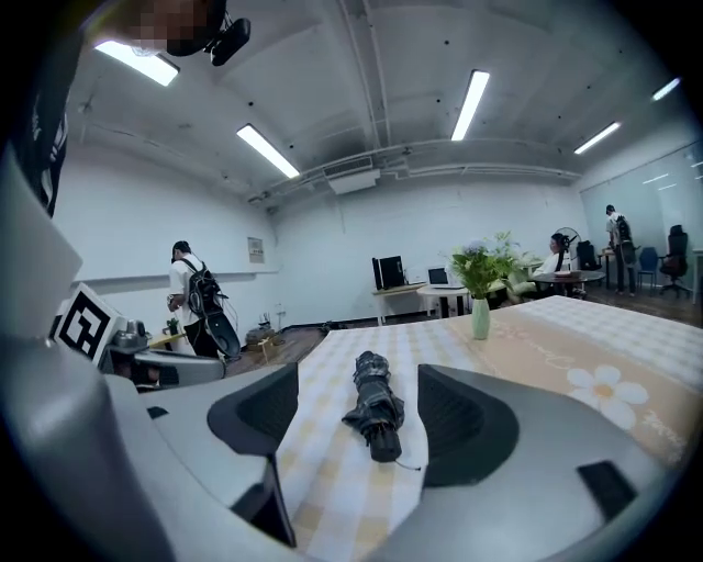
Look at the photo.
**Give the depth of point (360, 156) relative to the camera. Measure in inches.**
About 103.5 inches

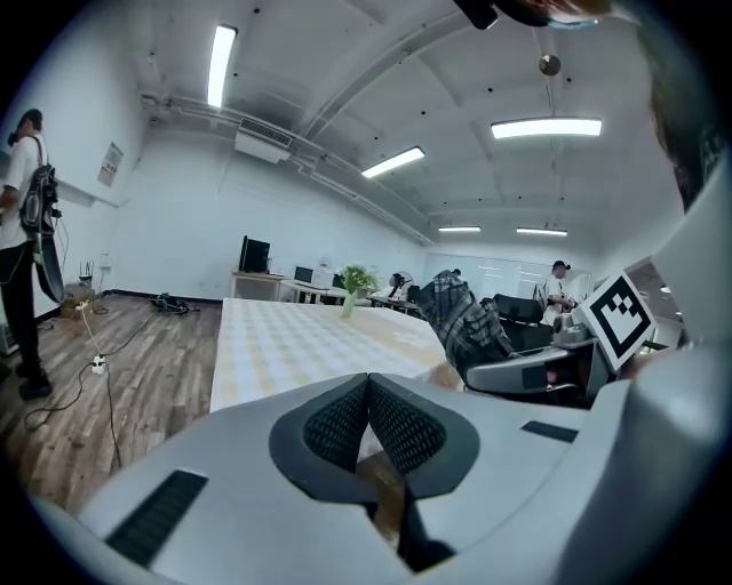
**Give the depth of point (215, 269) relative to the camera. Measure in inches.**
About 108.3 inches

